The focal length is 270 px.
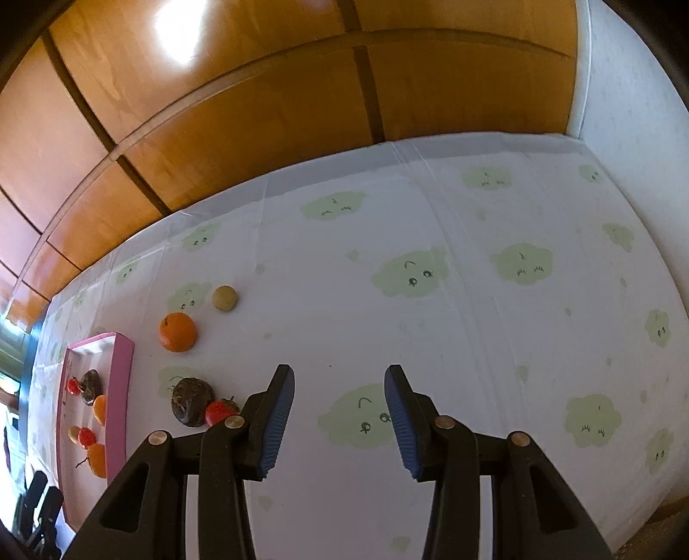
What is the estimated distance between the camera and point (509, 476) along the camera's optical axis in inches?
1.97

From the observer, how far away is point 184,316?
0.727 ft

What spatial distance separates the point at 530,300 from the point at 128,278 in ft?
1.678

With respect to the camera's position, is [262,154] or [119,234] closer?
[262,154]

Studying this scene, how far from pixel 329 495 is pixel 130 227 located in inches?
21.60

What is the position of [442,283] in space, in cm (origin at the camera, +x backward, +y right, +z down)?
(-20.5, 8.3, -1.4)

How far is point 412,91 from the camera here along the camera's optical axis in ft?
0.862

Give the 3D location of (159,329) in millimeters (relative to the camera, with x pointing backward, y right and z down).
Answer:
(-212, -174, 28)

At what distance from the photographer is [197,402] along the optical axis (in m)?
0.179

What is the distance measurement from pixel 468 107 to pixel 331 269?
0.323 m

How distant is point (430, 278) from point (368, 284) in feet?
0.170

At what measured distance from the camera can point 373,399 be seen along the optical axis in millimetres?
175

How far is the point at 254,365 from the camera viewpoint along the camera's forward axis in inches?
8.14

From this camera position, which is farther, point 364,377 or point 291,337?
point 291,337

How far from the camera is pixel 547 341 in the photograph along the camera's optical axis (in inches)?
6.26

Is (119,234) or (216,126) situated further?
(119,234)

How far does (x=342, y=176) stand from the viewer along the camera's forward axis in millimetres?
296
